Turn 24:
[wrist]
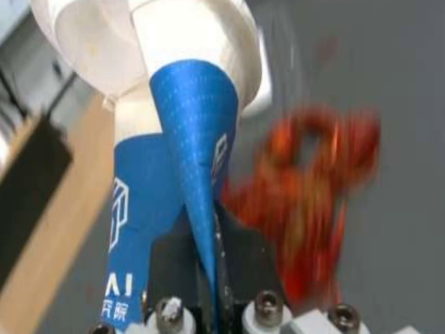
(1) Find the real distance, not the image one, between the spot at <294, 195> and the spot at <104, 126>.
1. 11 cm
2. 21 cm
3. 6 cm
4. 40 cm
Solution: 4
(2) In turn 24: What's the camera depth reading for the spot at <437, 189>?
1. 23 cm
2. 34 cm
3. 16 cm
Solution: 1
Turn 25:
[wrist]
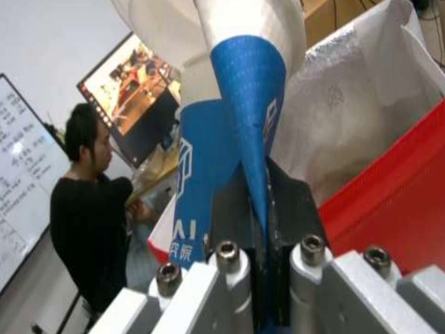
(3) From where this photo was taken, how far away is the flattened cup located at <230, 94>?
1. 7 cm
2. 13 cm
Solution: 2
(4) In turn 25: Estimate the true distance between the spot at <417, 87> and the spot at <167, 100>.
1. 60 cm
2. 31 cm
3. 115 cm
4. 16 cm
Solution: 3
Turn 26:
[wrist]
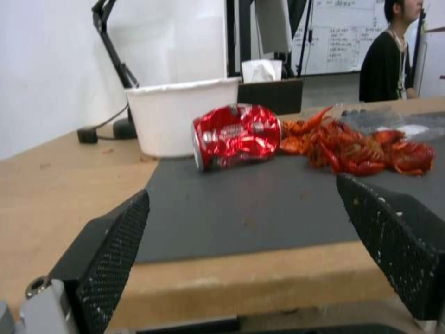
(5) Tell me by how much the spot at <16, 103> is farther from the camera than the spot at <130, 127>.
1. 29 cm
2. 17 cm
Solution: 2
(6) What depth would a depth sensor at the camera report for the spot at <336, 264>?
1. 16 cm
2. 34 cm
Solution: 1
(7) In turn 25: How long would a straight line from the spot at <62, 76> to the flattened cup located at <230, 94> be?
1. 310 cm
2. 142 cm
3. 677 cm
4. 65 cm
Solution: 1
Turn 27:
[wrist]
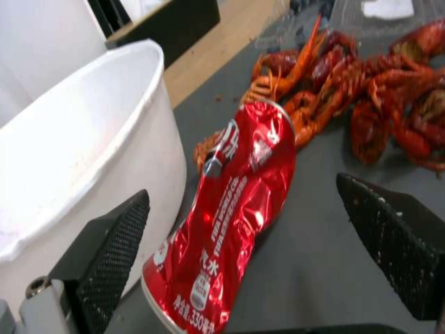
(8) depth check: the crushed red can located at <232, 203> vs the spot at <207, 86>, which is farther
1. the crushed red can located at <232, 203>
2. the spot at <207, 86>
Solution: 2
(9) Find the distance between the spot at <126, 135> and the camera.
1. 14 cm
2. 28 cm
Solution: 1
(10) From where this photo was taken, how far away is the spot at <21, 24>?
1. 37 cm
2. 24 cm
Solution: 1
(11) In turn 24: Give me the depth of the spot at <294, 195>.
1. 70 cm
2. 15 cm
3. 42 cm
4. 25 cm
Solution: 4
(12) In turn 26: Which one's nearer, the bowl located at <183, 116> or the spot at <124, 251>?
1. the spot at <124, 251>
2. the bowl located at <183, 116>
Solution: 1
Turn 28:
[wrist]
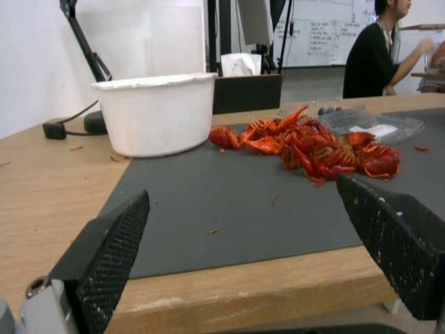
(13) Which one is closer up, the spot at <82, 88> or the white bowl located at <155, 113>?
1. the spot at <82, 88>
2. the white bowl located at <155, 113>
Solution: 2
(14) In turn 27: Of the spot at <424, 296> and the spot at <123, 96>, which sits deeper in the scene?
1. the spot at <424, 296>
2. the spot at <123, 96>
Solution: 2
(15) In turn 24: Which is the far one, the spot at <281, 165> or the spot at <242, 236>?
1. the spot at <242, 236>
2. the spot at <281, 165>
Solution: 2
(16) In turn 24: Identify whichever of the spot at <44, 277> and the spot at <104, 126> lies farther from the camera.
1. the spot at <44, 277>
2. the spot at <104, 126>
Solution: 2
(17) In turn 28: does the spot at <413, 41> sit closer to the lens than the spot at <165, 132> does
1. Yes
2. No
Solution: 2
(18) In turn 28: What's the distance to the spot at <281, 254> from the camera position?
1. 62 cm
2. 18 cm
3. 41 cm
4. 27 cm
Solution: 2
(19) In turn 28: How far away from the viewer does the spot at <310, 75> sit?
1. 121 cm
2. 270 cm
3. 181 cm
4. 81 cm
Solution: 2
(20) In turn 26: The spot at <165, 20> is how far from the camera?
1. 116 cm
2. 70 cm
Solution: 2
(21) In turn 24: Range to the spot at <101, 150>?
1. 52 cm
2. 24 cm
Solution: 1
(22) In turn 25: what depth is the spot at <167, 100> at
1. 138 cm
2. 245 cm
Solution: 1
